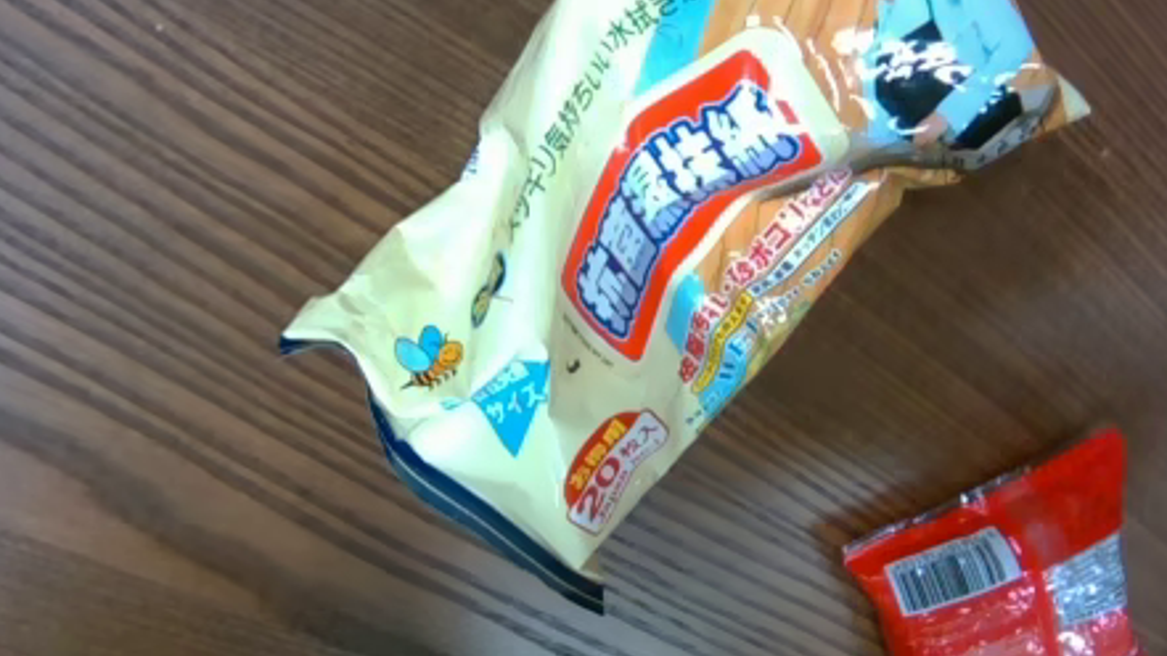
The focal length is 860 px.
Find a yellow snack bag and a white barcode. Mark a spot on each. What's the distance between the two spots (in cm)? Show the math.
Yellow snack bag: pixel (768, 75), depth ~ 20.7 cm
White barcode: pixel (964, 567), depth ~ 32.1 cm
Difference in the image plane ~ 17.7 cm
Depth difference = 32.1 - 20.7 = 11.4 cm
Total distance = sqrt(difference in the image plane**2 + depth difference**2) = sqrt(17.7**2 + 11.4**2) = 21.1 cm
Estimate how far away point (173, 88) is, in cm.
21.1
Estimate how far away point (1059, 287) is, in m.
0.303
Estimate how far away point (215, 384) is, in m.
0.244
